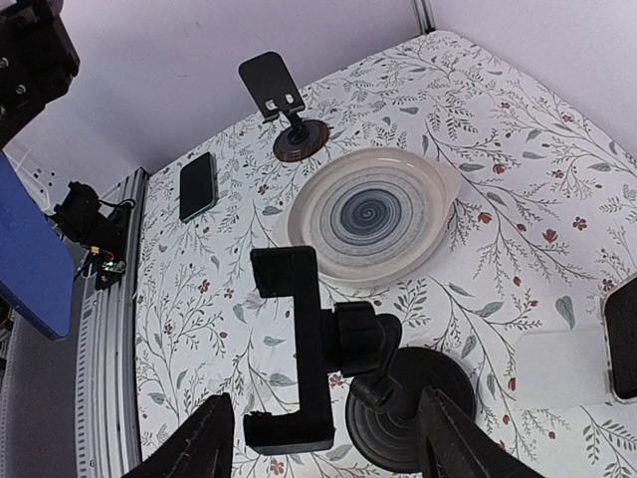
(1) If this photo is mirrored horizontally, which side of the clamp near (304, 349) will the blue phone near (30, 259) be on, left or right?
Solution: right
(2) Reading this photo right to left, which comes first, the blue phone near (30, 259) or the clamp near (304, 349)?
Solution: the clamp
